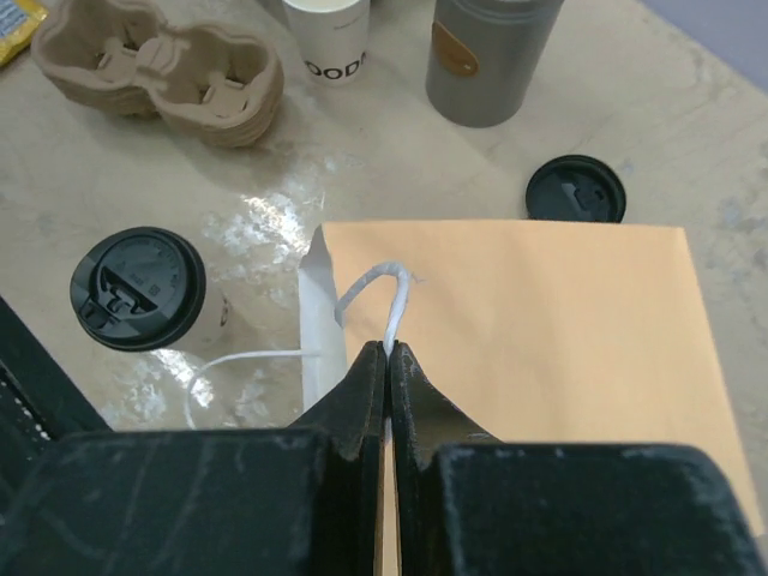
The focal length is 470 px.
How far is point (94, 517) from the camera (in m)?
0.030
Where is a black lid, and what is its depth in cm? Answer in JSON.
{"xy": [137, 288], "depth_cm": 31.8}
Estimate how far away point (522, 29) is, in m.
0.363
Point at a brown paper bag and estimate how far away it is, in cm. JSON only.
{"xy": [561, 330], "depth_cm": 28.1}
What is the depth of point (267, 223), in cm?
45.5
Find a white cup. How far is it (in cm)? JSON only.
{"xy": [329, 29], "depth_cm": 40.7}
